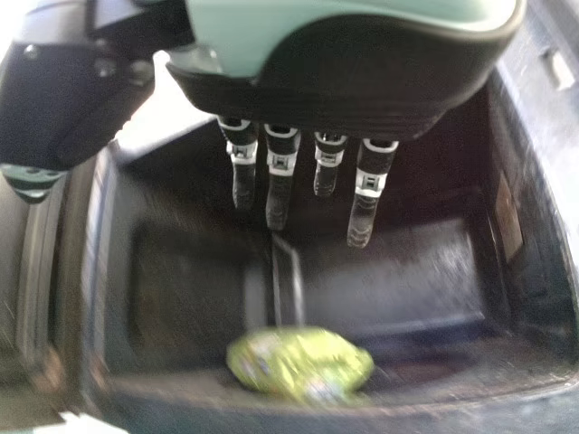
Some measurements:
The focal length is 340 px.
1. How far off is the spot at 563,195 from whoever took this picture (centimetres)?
Approx. 11.3 centimetres
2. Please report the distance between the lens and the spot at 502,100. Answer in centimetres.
Approx. 15.1 centimetres
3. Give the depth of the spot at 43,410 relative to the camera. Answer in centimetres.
Approx. 15.9 centimetres
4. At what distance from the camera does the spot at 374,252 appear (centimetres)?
Approx. 44.0 centimetres
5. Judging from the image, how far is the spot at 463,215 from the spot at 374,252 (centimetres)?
Approx. 12.5 centimetres
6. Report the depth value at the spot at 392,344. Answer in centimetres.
Approx. 38.7 centimetres
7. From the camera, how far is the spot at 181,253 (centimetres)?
Approx. 33.9 centimetres
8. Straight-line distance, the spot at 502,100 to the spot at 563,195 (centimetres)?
Approx. 6.3 centimetres
